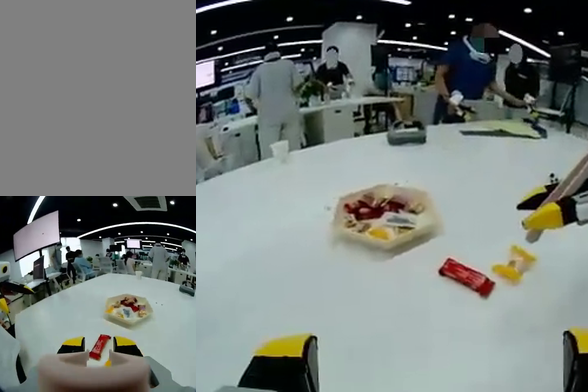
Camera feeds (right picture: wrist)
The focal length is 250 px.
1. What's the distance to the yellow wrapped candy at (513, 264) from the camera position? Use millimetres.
345 mm
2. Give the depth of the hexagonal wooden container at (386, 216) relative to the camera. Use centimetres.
48.4 cm
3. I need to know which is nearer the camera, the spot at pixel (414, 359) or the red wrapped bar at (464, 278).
The spot at pixel (414, 359)
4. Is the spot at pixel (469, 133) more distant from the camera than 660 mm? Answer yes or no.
Yes
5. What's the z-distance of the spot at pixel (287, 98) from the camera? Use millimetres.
2003 mm
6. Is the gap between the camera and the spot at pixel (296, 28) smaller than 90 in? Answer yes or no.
No
